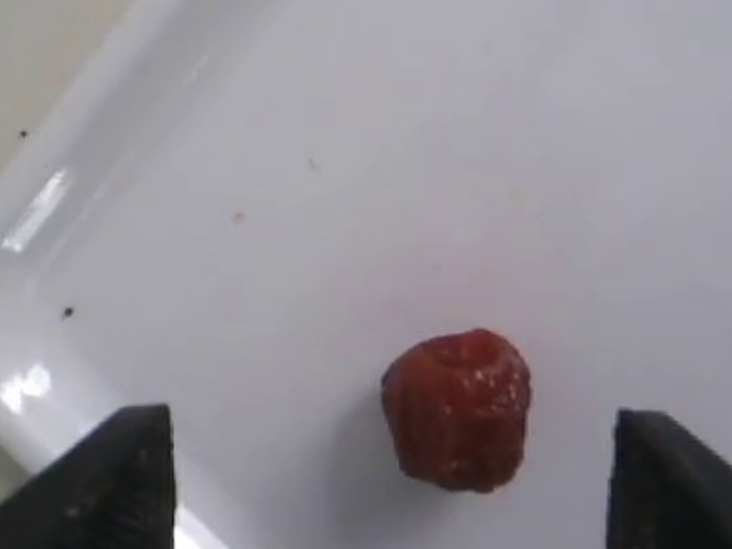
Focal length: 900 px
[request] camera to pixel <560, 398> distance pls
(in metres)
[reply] roughly 0.167 m
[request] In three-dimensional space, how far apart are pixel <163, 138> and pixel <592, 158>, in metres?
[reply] roughly 0.080 m
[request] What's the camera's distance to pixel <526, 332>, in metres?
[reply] roughly 0.166 m
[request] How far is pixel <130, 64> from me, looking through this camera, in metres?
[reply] roughly 0.164 m
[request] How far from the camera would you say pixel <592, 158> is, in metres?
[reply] roughly 0.159 m
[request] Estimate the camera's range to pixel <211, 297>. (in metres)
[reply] roughly 0.175 m
